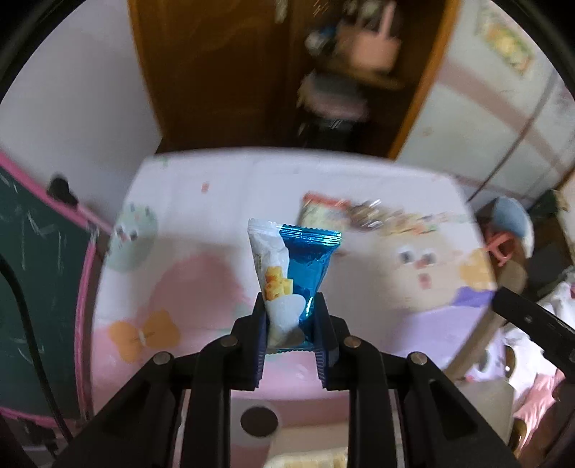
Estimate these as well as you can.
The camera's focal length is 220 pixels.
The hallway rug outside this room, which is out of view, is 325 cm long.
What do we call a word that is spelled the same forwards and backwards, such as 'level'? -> A word like that is called a palindrome.
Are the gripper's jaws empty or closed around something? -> Closed around something
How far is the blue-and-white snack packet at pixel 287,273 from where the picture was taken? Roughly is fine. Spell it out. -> Eleven centimetres
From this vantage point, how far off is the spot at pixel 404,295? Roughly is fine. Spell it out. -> Twenty-six centimetres
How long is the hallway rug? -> The hallway rug is 325 cm long.
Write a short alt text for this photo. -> A black two-jawed gripper holds a small item above a pale, patterned surface in a cluttered room.
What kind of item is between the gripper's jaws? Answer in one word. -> Packet
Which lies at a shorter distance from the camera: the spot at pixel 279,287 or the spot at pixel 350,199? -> The spot at pixel 279,287
